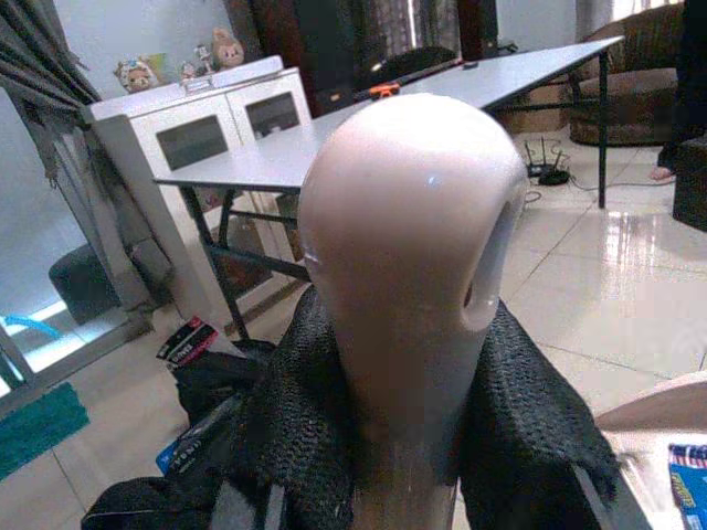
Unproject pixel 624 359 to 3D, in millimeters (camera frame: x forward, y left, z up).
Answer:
(1057, -628, -218)

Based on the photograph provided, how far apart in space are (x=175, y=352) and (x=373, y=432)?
1.042 meters

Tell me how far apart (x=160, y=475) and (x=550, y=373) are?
4.031 feet

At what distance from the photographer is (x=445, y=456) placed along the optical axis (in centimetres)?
7.1

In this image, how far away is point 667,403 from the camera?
498 mm

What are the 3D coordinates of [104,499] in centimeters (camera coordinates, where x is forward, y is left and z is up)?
(72.8, 41.2, -37.7)

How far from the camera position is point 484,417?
65mm

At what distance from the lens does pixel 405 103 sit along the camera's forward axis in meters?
0.066

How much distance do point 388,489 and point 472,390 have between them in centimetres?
2.3

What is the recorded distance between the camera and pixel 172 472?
0.821 meters

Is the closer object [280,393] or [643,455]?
[280,393]

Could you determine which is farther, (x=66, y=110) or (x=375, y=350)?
(x=66, y=110)

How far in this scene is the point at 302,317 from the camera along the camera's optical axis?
0.073m

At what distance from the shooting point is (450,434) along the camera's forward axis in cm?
6.8

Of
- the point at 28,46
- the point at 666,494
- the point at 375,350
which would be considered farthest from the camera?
the point at 28,46

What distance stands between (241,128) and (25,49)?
25.74 inches

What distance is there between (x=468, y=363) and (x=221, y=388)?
967 millimetres

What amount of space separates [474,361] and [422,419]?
1.1cm

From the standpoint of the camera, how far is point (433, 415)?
0.064 meters

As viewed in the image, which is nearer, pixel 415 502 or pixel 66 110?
pixel 415 502

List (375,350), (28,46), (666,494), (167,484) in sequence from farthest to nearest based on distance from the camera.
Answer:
(28,46) → (167,484) → (666,494) → (375,350)

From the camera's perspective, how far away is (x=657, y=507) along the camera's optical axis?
1.545 ft

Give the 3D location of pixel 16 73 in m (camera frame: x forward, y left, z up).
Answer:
(1.324, 1.011, 0.573)
